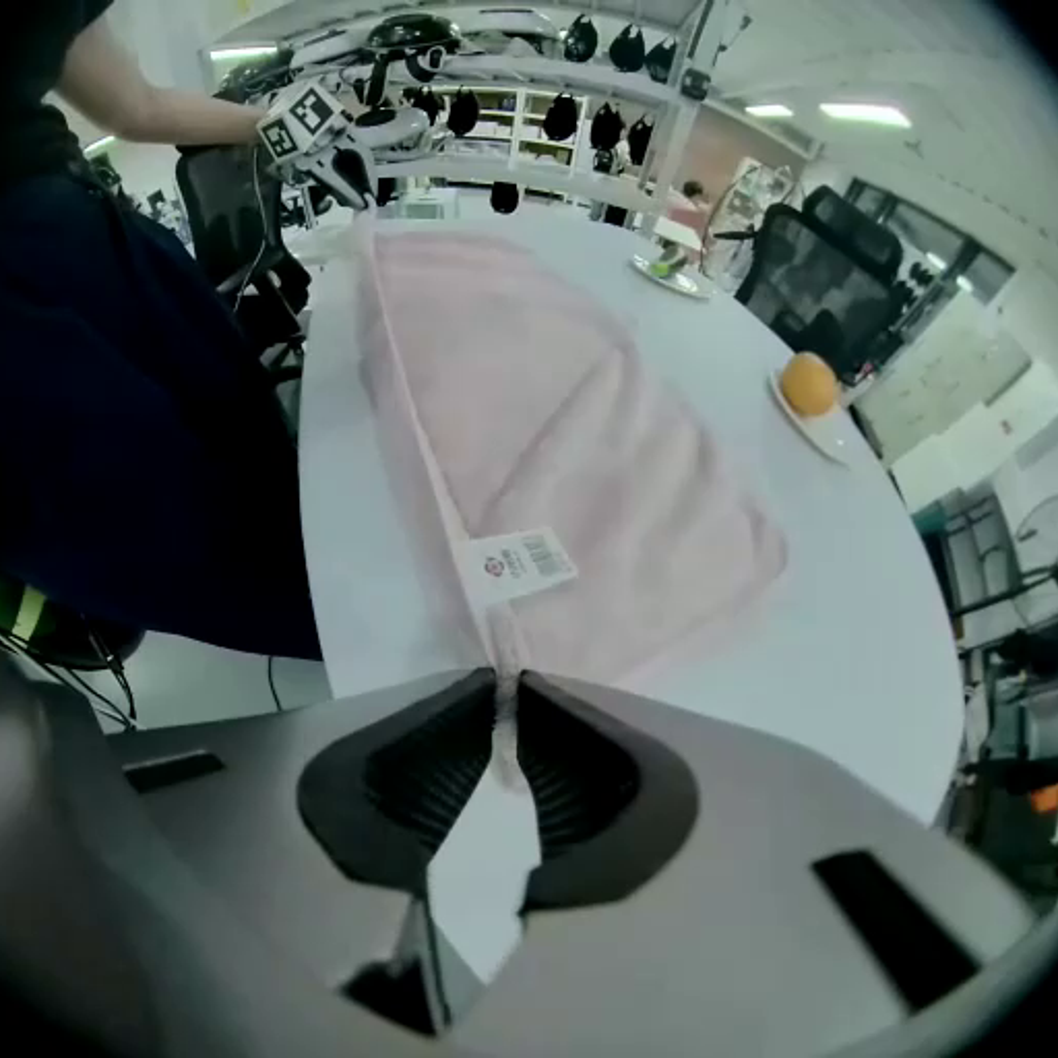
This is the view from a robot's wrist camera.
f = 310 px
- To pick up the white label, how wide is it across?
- 1.4 in
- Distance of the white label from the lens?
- 7.0 in
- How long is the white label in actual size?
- 2.4 in
